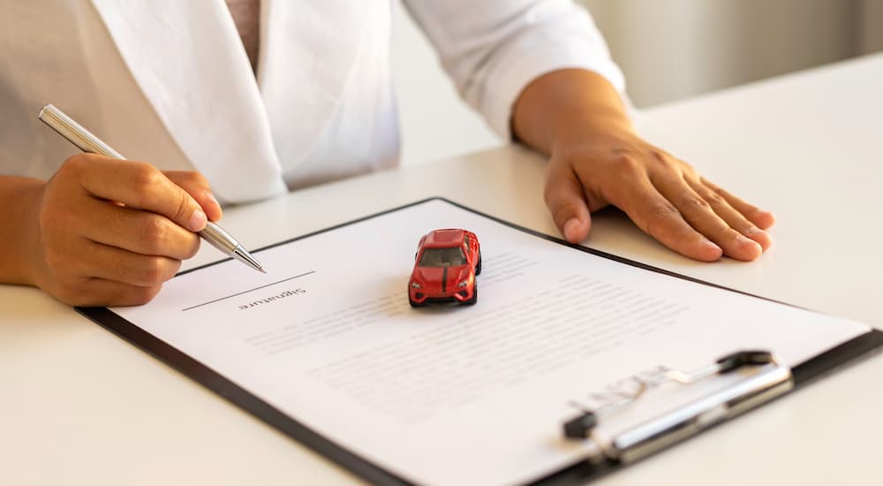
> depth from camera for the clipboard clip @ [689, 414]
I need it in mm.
Around 577 millimeters.
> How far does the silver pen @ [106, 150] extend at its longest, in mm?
Around 145 millimeters.
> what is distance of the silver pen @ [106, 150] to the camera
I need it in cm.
Around 74 centimeters.
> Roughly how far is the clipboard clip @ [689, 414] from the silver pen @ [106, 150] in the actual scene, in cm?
Around 34 centimeters.
